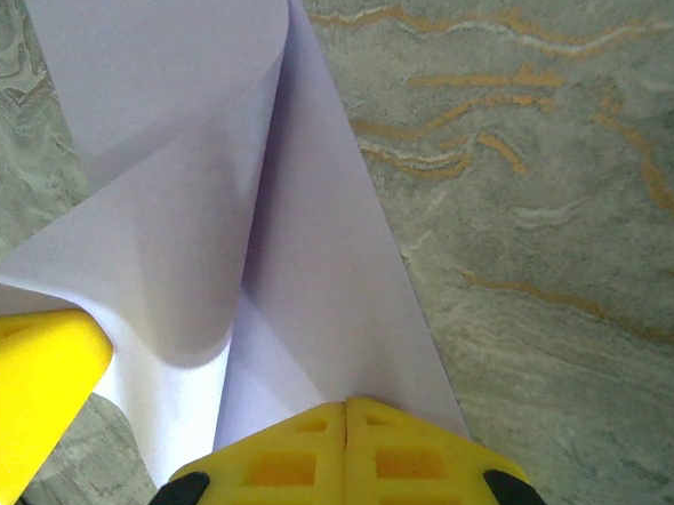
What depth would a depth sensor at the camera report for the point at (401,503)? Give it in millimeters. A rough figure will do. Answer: The point at (401,503) is at a depth of 59 mm.
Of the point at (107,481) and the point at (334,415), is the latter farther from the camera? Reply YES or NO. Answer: NO.
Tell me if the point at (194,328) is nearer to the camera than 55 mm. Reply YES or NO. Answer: NO.
